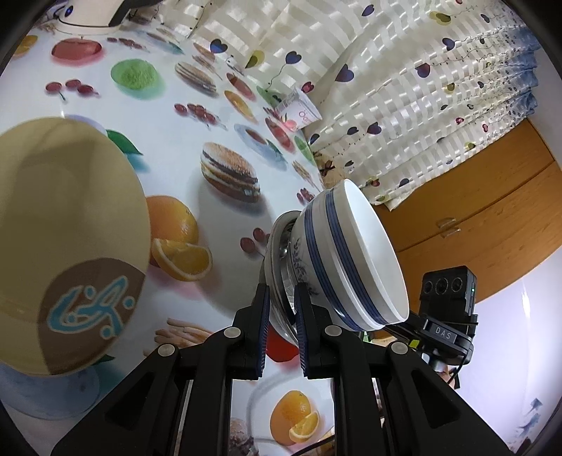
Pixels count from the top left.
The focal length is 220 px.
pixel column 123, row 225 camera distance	0.101 metres
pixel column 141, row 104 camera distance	0.170 metres
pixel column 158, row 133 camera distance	0.181 metres
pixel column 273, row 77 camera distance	0.500 metres
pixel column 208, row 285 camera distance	0.167 metres
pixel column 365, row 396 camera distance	0.045 metres
